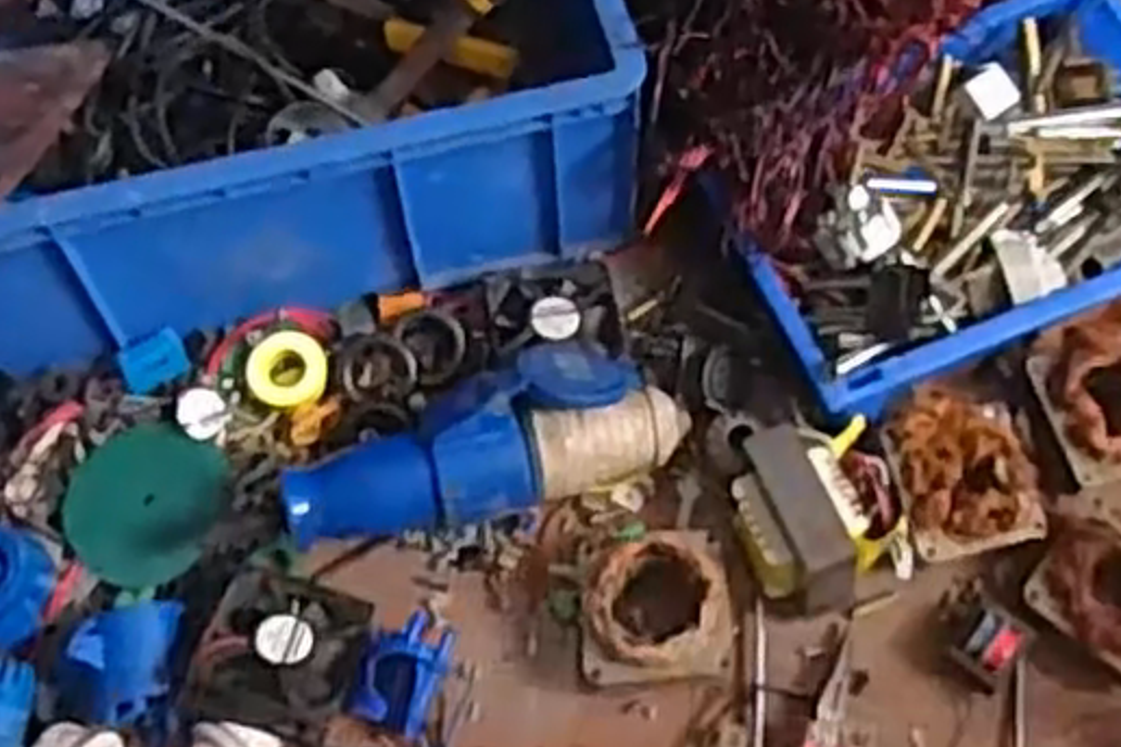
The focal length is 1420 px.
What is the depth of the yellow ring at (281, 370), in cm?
87.9
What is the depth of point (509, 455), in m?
0.80
